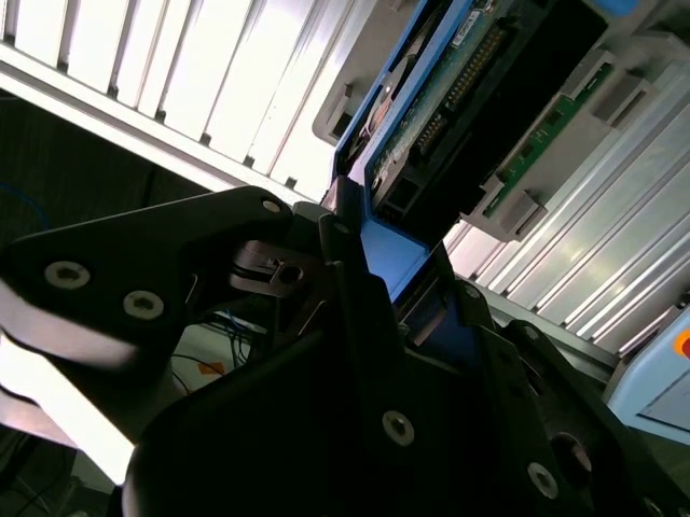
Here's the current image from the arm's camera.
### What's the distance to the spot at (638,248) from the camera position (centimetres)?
Approx. 39.3 centimetres.

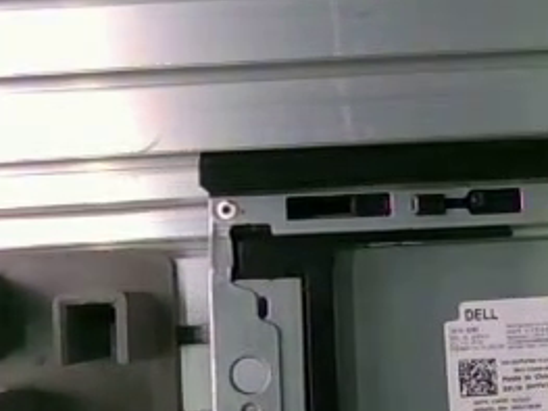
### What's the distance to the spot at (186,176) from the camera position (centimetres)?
Approx. 38.9 centimetres.

